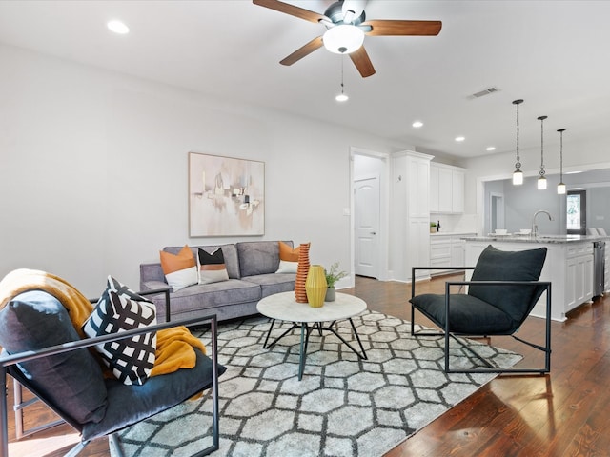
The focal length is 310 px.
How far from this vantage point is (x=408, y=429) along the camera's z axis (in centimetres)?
163

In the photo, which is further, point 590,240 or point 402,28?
point 590,240

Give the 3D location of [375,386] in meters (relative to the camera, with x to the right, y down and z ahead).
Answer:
(0.46, 1.04, 2.06)

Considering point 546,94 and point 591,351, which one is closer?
point 591,351

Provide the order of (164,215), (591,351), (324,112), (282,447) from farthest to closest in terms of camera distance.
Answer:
(324,112) → (164,215) → (591,351) → (282,447)

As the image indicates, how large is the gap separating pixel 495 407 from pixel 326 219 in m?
3.51

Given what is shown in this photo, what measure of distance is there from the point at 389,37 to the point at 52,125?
3210 millimetres

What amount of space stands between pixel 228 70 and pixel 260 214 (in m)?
1.79

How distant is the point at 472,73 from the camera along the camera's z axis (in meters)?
3.32

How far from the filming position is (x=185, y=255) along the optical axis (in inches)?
129

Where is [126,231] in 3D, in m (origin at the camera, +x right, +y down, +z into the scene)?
(-1.92, 0.04, 3.37)

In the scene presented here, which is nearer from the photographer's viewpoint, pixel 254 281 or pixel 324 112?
pixel 254 281

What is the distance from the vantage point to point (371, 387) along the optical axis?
6.68 feet

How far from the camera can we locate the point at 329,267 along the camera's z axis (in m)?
5.10

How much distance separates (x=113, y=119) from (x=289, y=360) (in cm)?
302

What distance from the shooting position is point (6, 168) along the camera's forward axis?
280 centimetres

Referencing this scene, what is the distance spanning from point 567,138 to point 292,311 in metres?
6.42

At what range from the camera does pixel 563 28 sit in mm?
2512

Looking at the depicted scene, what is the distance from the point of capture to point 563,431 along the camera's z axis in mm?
1621

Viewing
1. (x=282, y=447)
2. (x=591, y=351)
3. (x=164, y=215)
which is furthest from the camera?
(x=164, y=215)

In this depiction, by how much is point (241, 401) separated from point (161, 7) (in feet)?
9.09

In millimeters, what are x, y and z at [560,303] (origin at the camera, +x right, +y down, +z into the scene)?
(2843, 831, 3484)

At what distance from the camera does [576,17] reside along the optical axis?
7.82 feet
